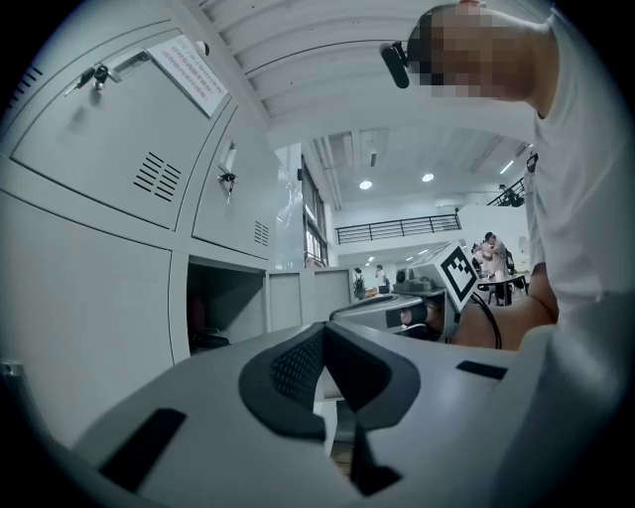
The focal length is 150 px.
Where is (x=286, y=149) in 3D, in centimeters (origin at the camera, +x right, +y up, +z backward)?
(-47.4, 147.1, -187.7)

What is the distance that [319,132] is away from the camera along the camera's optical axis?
118.2 cm

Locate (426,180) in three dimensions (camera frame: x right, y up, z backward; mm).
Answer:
(4169, 2805, -4796)

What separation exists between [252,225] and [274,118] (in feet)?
4.972

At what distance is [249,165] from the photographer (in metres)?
0.379

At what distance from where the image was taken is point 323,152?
406.3 centimetres

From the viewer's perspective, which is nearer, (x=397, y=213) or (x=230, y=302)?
(x=230, y=302)

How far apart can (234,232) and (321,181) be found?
5.185 m

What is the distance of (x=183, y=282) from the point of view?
187mm

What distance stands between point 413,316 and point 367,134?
5.103 meters

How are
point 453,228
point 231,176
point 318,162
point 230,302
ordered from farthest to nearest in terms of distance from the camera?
point 453,228
point 318,162
point 230,302
point 231,176

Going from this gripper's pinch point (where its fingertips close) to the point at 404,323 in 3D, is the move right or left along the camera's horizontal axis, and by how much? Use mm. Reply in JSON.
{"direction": "right", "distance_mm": 85}

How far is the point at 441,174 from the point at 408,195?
1612 mm

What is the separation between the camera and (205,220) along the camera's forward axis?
24.1 centimetres

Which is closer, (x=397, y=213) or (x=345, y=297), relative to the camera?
(x=345, y=297)

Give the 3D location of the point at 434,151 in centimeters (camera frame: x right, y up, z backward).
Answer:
(373.6, 328.0, -361.6)

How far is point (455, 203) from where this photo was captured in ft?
16.698

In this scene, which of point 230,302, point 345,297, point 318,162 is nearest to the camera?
point 345,297

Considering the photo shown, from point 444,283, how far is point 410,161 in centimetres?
593.3

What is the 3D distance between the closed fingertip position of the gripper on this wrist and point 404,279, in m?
0.144

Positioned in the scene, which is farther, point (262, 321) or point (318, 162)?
point (318, 162)

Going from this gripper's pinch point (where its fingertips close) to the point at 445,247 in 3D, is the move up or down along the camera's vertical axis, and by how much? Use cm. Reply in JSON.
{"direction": "up", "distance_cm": 5.8}

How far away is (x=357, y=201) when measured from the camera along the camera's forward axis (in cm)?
617.9

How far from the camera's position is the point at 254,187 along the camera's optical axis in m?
0.404

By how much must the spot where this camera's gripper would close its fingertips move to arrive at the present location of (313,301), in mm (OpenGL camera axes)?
(-26, -90, -312)

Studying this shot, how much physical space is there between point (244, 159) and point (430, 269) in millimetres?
486

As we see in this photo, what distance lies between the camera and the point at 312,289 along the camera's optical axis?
42.9cm
